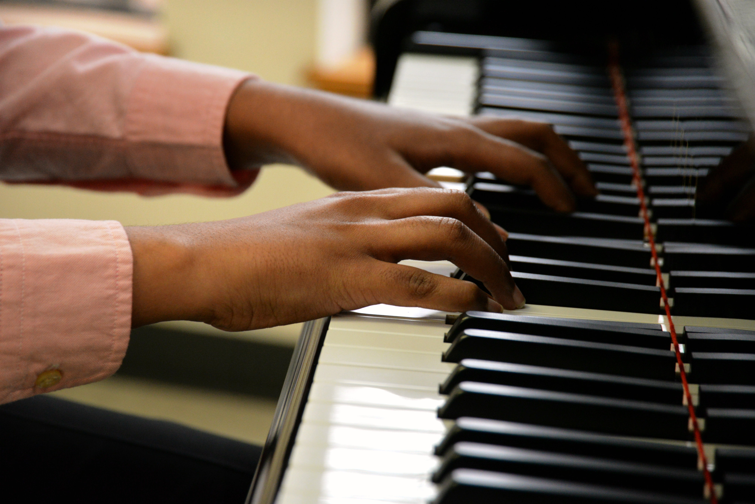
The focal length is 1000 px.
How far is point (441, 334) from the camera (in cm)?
42.4
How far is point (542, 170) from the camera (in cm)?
50.2
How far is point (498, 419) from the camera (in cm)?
36.8
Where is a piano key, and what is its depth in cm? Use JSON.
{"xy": [568, 468], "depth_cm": 34.3}
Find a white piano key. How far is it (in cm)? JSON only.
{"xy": [364, 460], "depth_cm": 35.8}
